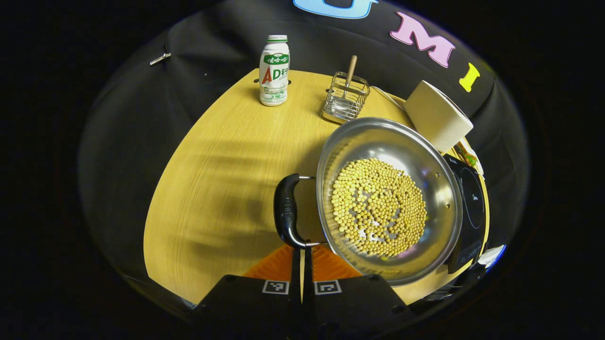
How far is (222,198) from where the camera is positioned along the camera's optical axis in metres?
0.188

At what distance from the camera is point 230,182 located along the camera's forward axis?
0.663 feet

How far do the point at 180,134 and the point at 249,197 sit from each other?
633 mm

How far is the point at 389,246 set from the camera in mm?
181

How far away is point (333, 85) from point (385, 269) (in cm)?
34.8

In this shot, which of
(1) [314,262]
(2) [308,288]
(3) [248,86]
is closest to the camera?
(2) [308,288]

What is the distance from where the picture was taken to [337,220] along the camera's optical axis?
0.193 metres

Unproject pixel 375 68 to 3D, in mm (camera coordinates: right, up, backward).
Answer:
(300, 515, -455)

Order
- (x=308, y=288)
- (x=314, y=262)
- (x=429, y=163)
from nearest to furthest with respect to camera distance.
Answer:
(x=308, y=288), (x=314, y=262), (x=429, y=163)

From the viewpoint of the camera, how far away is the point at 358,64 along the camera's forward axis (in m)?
0.451

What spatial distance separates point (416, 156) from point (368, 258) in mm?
230

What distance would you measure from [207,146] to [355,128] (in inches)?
9.74

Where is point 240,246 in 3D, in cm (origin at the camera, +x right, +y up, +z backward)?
(-8.2, -10.6, -16.0)

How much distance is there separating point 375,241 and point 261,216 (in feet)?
0.546

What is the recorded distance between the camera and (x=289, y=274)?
3.15 inches

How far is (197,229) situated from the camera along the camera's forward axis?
0.156m

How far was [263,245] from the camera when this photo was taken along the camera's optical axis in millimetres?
167

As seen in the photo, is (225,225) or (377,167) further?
(377,167)

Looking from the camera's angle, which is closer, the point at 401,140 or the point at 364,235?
the point at 364,235

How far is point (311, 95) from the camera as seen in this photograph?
0.357 metres

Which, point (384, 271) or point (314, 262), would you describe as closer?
point (314, 262)

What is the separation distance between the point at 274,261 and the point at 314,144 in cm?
21.9

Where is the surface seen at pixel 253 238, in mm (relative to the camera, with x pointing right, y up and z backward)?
(-66, -93, -170)
